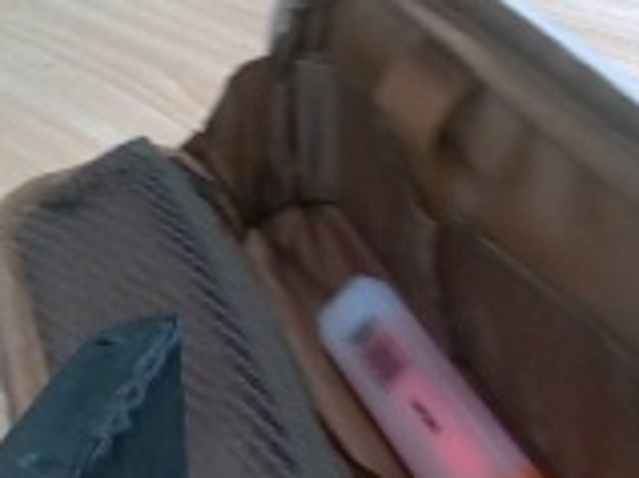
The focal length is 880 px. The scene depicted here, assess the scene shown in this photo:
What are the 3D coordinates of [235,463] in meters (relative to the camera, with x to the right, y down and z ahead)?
(-0.015, 0.041, 0.156)

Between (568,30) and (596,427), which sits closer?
(596,427)

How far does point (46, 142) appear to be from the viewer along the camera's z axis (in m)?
0.372

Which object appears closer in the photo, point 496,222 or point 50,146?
point 496,222

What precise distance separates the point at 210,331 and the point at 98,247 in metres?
0.057

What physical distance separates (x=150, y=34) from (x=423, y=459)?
0.302 m

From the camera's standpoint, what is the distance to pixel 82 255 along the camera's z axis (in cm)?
22.7

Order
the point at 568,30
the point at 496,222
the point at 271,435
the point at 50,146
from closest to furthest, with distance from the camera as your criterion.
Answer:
1. the point at 271,435
2. the point at 496,222
3. the point at 50,146
4. the point at 568,30

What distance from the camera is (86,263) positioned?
0.740 feet

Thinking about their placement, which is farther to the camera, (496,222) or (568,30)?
(568,30)

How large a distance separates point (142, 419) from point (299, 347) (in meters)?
0.167

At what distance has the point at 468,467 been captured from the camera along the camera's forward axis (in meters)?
0.200

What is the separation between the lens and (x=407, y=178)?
22.1 cm

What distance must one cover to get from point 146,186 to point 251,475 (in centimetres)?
10.4

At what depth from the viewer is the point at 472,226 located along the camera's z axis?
19.8 cm

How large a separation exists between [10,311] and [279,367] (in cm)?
8.9

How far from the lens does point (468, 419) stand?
20.8 cm

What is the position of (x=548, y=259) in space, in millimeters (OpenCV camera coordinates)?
(47, 4, 177)

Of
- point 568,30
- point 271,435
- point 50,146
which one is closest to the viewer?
point 271,435

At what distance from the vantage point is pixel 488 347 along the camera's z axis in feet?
0.680

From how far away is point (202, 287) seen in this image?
7.73 inches

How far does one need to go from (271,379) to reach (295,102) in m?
0.123

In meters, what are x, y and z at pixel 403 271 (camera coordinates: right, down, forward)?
(0.023, 0.009, 0.238)
